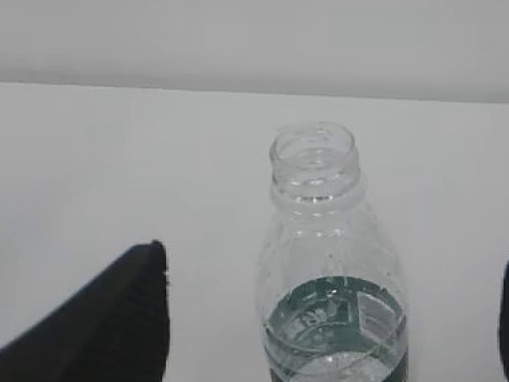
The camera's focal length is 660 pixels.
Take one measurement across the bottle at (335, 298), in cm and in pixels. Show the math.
Real span: about 5.8 cm
Edge pixels: (259, 302), (406, 296)
Span in pixels = sqrt((406 - 259)^2 + (302 - 296)^2) = 147 px
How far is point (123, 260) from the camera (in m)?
0.108
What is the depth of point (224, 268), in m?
0.407
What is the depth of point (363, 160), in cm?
48.3
